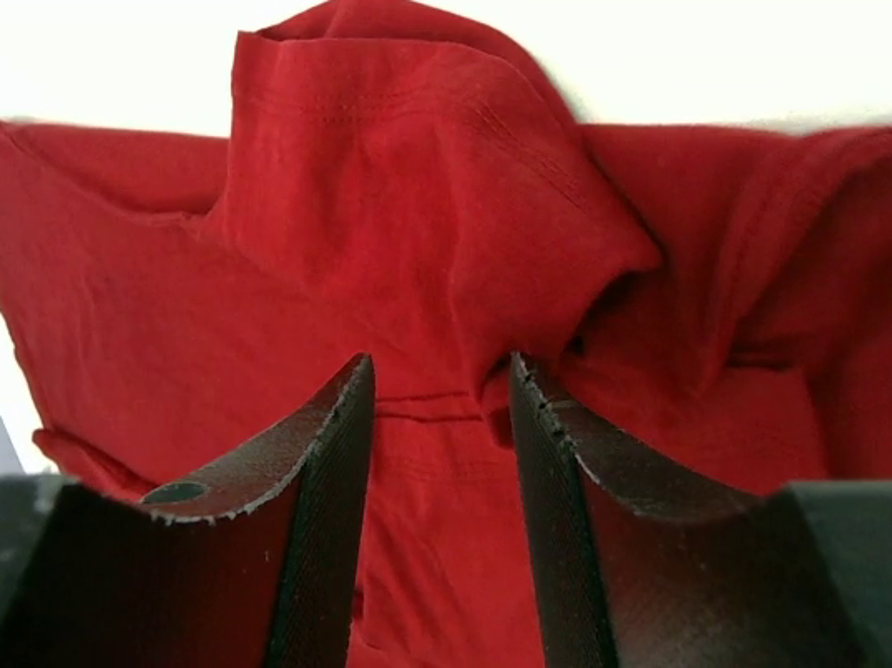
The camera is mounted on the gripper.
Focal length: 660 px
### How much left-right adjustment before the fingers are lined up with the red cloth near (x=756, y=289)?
right: 69 millimetres

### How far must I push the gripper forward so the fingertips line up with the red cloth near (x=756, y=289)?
9 millimetres

